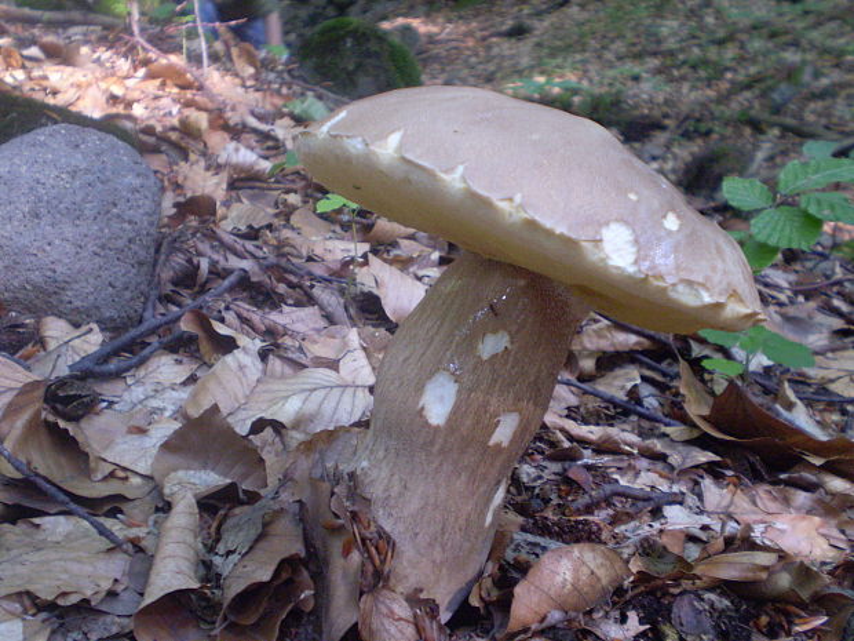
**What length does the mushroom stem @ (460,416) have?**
4.7 in

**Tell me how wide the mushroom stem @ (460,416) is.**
2.2 in

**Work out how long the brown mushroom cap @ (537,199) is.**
5.2 in

